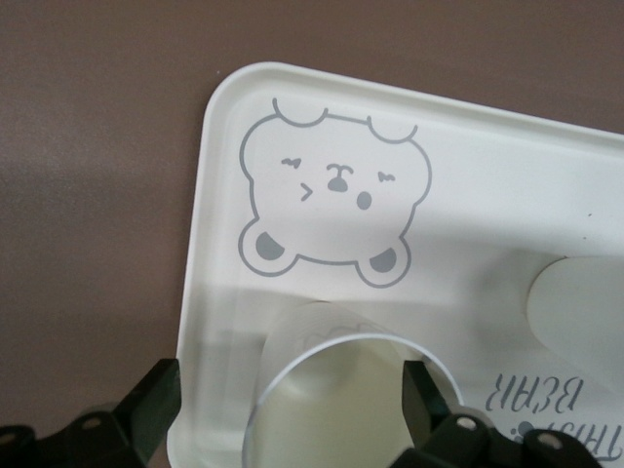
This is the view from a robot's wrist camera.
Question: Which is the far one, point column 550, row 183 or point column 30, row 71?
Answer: Point column 550, row 183.

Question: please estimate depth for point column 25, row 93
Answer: 17.5 centimeters.

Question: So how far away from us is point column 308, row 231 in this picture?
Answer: 19.9 centimeters.

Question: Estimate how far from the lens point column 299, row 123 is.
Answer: 19.4 centimeters.

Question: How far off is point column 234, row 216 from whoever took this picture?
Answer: 19.2 centimeters.

